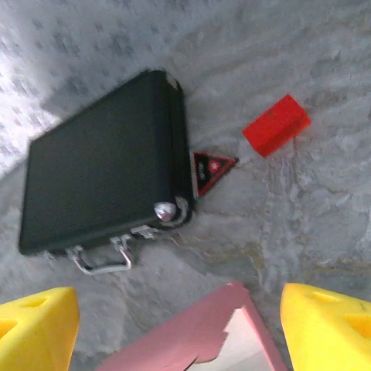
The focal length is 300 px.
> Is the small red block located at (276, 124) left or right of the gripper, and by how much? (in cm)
Right by 10.0 centimetres
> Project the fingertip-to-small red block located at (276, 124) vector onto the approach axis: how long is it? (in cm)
Around 22.9 centimetres
